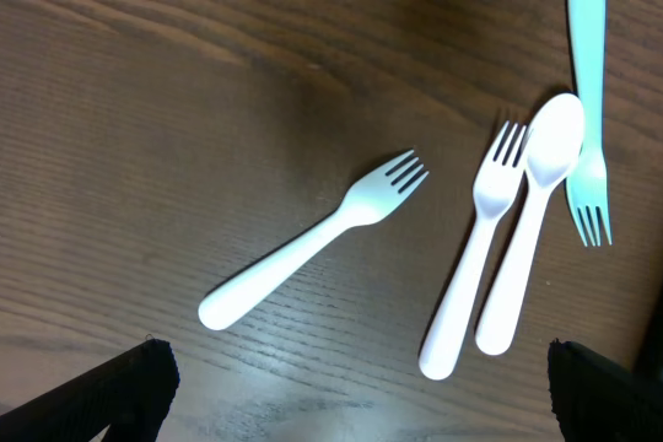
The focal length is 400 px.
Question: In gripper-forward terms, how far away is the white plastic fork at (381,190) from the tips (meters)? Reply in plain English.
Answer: 0.143 metres ahead.

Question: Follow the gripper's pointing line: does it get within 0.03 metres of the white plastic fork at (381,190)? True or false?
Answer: True

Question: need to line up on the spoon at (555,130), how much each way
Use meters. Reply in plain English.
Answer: That's 0.116 metres right and 0.018 metres up.

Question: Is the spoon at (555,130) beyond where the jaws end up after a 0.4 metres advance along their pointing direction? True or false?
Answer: False

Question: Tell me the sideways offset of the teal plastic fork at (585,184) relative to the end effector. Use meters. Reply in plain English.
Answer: My estimate is 0.138 metres right.

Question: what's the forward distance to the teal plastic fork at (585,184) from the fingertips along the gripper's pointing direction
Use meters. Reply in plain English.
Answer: Around 0.154 metres to go.

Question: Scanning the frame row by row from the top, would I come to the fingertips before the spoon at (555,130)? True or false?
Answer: False.

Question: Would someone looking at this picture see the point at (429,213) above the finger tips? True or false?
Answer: True.

